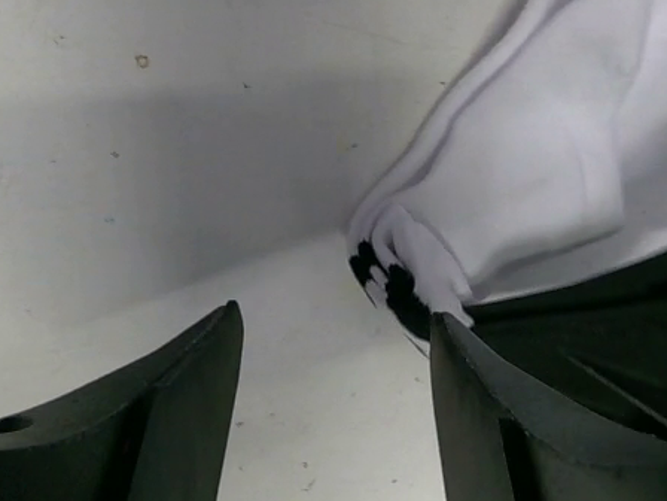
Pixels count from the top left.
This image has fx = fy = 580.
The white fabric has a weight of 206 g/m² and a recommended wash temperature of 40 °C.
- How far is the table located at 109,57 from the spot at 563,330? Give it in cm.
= 14.6
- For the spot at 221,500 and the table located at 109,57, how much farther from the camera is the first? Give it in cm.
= 9.3
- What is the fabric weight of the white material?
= The white material has a fabric weight of 206 g/m².
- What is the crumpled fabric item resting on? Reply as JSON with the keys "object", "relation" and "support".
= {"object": "crumpled fabric item", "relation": "on", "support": "pale speckled surface"}
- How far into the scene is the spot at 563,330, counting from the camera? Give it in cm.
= 17.7
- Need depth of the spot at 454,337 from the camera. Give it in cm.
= 12.0
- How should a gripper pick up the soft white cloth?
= Pinch a fold gently and lift slowly.
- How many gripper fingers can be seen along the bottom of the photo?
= Two gripper fingers can be seen.
